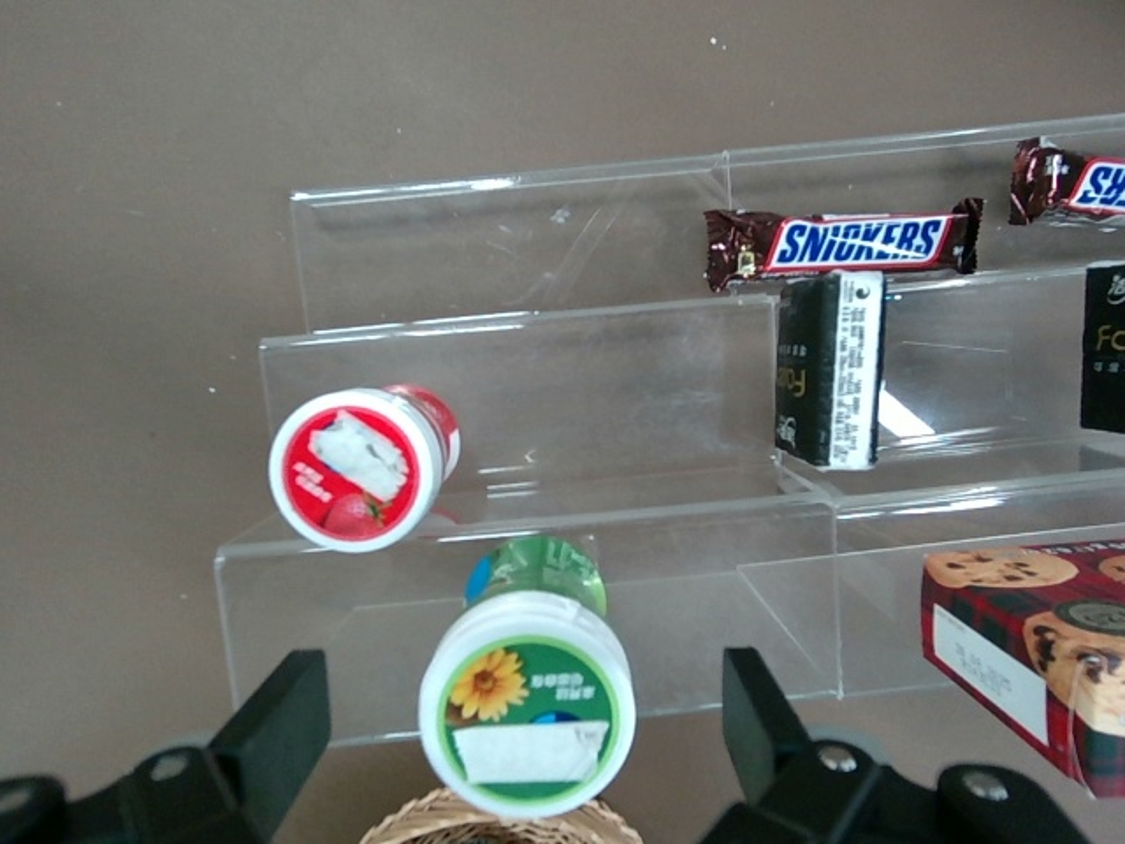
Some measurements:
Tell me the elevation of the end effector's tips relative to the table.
about 247 millimeters

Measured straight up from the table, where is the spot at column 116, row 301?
about 0 millimeters

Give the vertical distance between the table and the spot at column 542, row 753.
about 235 millimeters

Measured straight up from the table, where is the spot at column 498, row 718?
about 234 millimeters

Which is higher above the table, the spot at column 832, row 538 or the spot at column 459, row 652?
the spot at column 459, row 652

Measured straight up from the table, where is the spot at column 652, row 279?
about 0 millimeters

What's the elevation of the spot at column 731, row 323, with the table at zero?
about 45 millimeters

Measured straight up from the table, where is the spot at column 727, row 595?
about 148 millimeters

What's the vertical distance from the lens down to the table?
about 396 millimeters

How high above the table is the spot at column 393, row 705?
about 147 millimeters

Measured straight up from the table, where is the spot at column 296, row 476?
about 174 millimeters

